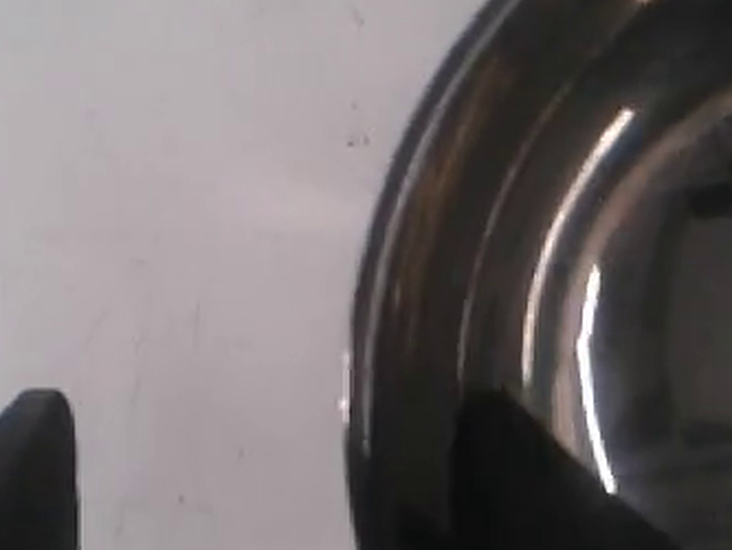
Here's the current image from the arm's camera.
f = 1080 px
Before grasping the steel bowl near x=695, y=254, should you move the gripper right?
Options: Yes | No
Yes
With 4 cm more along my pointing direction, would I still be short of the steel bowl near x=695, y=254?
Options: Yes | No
No
